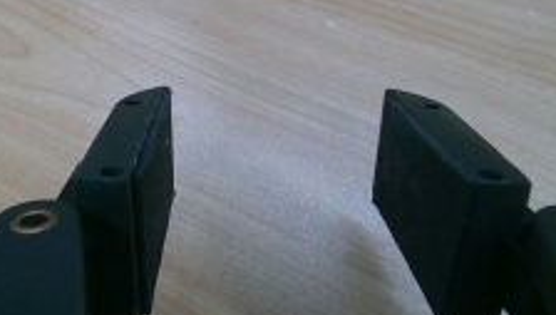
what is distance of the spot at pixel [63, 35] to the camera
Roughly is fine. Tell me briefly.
Roughly 15 centimetres.
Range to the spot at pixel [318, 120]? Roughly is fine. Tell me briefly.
Maybe 14 centimetres.
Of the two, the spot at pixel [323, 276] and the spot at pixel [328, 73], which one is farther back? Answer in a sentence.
My answer is the spot at pixel [328, 73].
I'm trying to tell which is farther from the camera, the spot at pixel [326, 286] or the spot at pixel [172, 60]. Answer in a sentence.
The farther one is the spot at pixel [172, 60].
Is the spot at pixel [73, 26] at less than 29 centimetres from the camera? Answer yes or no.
yes
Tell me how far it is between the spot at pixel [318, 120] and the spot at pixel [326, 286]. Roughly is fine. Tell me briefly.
About 4 centimetres apart.
